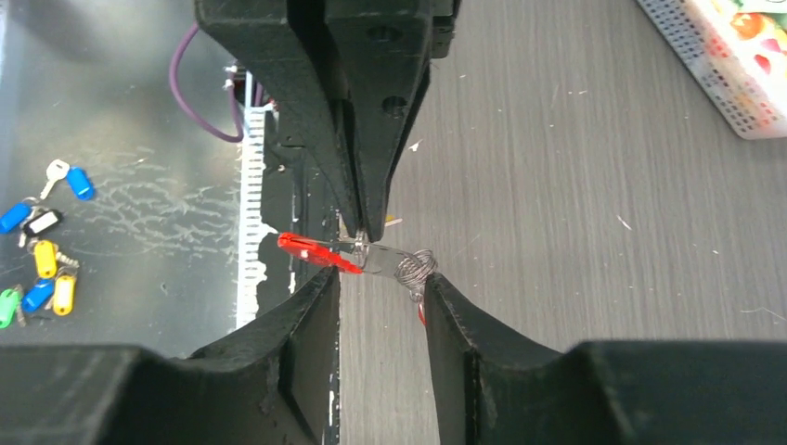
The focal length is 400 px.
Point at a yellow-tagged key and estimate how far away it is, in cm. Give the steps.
Pixel: (45, 250)
Edges: (43, 240), (46, 278)
Size in the image = √((46 − 43)² + (278 − 240)²) = 38 px
True size ≈ 4.8 cm
Depth = focal length × true size ÷ size in the image = 400 × 4.8 ÷ 38 = 50.5 cm
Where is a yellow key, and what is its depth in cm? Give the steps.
Pixel: (67, 280)
Edges: (61, 315), (65, 275)
Size in the image = √((65 − 61)² + (315 − 275)²) = 40 px
True size ≈ 5.1 cm
Depth = focal length × true size ÷ size in the image = 400 × 5.1 ÷ 40 = 51.0 cm
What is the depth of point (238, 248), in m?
0.514
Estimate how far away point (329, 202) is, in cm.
52.5
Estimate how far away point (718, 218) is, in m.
0.526
